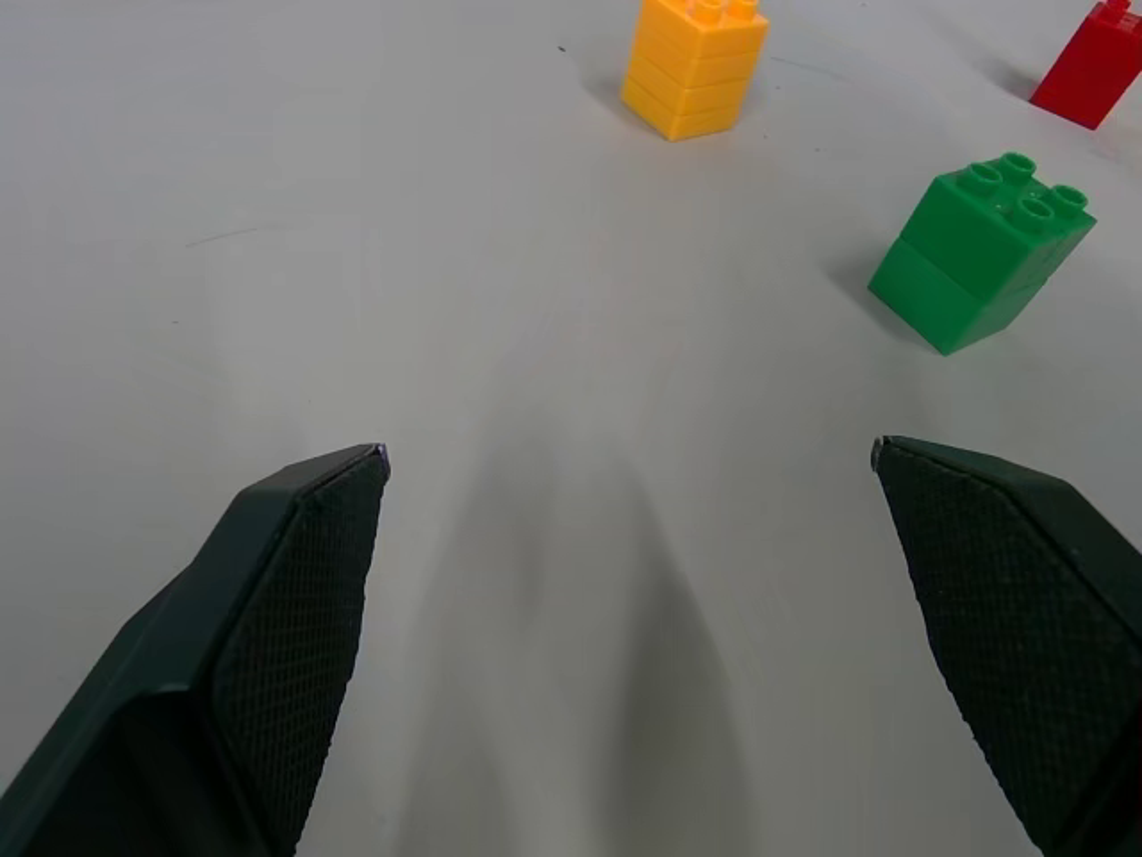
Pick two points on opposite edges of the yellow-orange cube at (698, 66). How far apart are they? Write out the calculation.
Real size: about 4.2 cm
Endpoints: (631, 52), (751, 78)
Size in the image = sqrt((751 - 631)^2 + (78 - 52)^2) = 123 px
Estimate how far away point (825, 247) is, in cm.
22.0
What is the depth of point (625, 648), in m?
0.126
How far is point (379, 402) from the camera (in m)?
0.152
